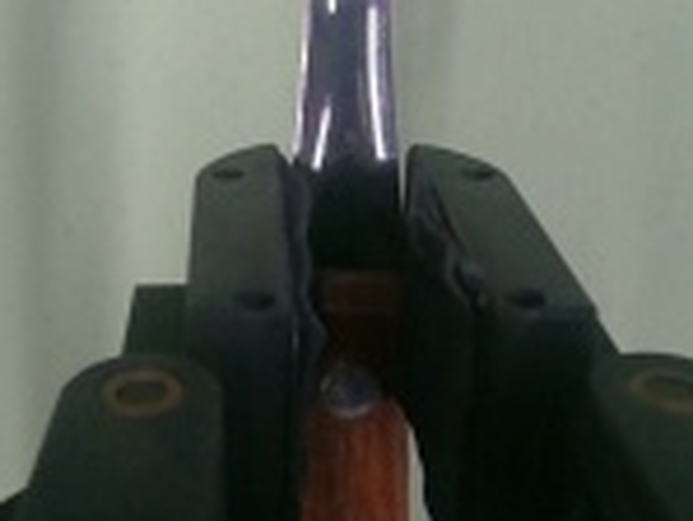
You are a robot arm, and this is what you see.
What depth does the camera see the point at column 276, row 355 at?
7.4 centimetres
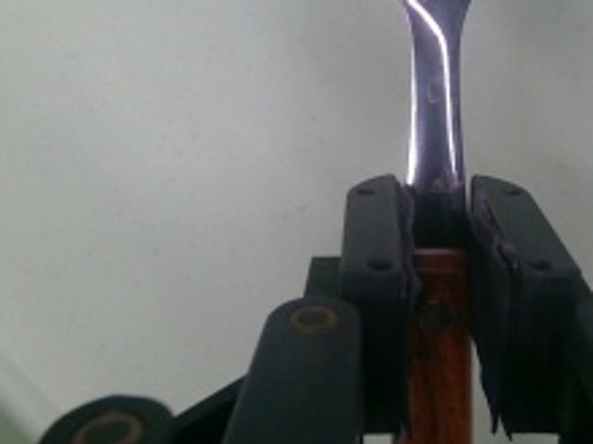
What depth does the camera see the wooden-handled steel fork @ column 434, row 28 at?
8.6 centimetres
